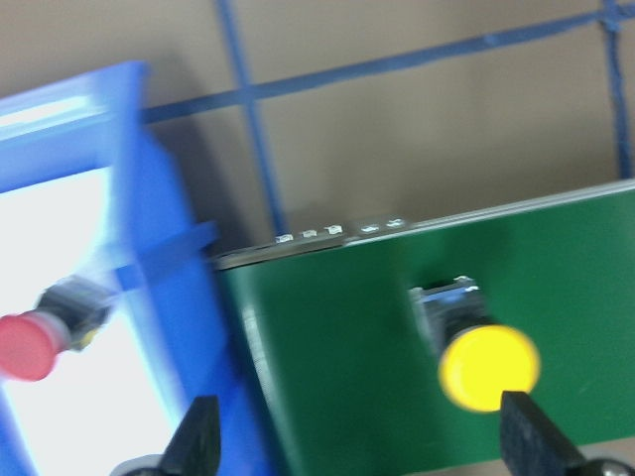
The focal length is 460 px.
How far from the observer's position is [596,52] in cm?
32.2

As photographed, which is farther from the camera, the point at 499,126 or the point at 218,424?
the point at 499,126

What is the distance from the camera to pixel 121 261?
213 mm

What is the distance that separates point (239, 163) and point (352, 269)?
0.13 m

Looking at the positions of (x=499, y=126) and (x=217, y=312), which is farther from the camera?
(x=499, y=126)

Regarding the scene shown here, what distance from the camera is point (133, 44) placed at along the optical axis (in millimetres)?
335

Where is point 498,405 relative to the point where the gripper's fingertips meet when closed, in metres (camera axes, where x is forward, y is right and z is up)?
(0.063, 0.074, -0.023)

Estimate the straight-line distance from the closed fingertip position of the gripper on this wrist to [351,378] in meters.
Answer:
0.13

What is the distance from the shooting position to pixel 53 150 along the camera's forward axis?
0.899 ft

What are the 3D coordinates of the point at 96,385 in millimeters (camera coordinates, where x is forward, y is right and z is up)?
(302, -147, -96)

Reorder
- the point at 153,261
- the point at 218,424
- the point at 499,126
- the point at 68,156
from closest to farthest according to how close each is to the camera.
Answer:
1. the point at 218,424
2. the point at 153,261
3. the point at 68,156
4. the point at 499,126

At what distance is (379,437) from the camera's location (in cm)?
29.6

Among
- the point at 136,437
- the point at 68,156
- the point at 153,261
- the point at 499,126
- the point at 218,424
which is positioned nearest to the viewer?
the point at 218,424

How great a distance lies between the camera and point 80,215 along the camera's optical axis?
0.947 feet

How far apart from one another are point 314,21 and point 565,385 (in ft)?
0.96

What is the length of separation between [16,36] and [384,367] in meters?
0.35

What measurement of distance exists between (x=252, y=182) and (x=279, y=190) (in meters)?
0.02

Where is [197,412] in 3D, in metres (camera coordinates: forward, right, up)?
(0.133, -0.035, -0.050)

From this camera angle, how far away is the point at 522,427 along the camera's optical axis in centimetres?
12.9

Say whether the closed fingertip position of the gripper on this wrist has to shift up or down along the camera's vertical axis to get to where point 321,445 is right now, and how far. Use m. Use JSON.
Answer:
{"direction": "down", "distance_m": 0.075}

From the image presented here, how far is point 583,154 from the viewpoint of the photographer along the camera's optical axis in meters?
0.34

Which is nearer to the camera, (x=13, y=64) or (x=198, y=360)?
(x=198, y=360)

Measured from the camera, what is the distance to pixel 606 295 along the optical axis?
0.28 metres

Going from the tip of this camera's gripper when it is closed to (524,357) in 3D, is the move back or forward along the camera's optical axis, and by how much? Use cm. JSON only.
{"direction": "forward", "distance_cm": 6.3}

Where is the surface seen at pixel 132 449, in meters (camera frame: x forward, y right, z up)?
(0.310, -0.127, -0.142)

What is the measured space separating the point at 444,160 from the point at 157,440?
280 mm

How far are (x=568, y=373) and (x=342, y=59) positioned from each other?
0.26 metres
